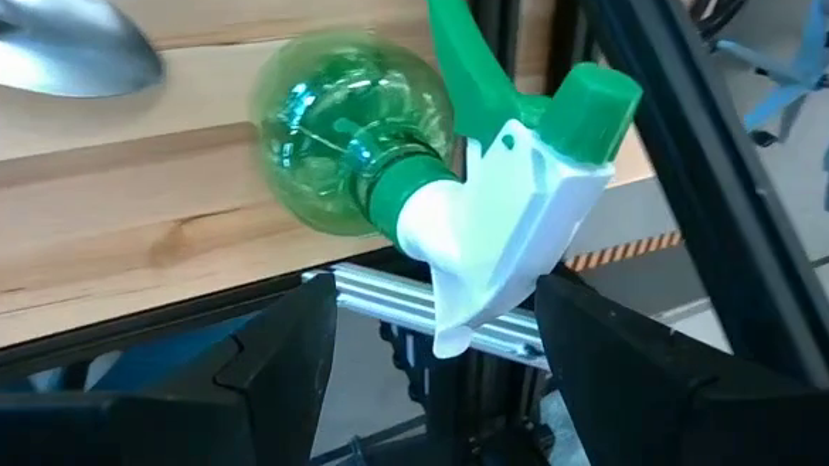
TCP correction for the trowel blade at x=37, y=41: left by 154 mm, then up by 55 mm
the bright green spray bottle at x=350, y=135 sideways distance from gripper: left by 32 mm
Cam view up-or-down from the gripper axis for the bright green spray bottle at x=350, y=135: up
